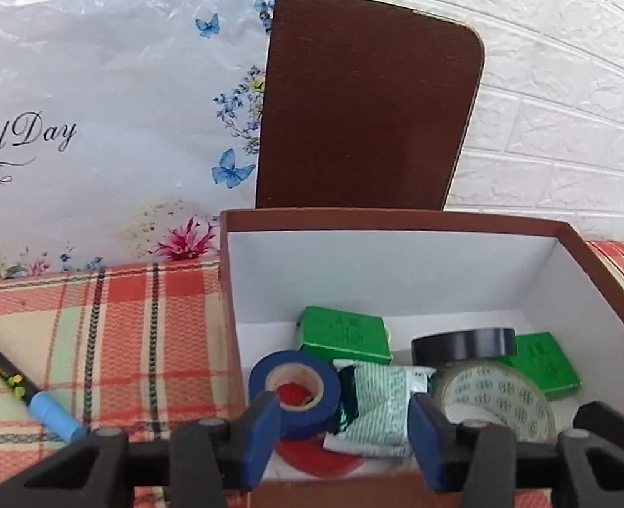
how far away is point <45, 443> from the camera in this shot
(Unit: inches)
9.4 inches.
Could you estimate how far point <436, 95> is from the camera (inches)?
15.9 inches.
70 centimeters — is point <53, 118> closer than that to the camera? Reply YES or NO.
YES.
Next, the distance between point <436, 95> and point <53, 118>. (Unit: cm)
32.9 centimeters.
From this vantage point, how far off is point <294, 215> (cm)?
29.6 centimeters.
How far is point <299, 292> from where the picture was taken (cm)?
33.9 centimeters.
